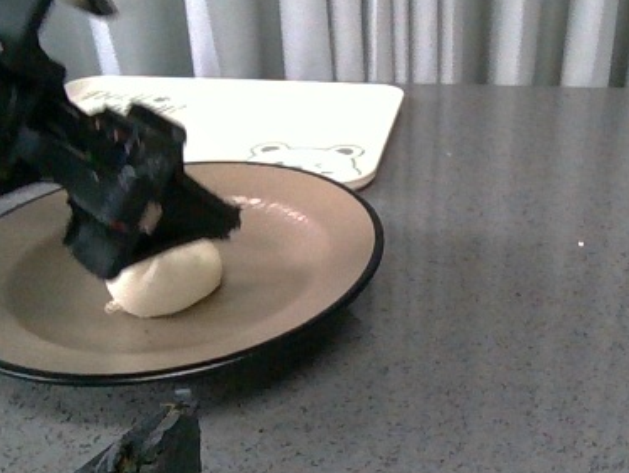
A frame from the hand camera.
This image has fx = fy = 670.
<question>Give the along-axis distance from the fingertip plane to the taupe plate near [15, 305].</question>
<answer>198 mm.</answer>
<question>so is the taupe plate left of the tool tip or what
Reply YES or NO.</question>
<answer>YES.</answer>
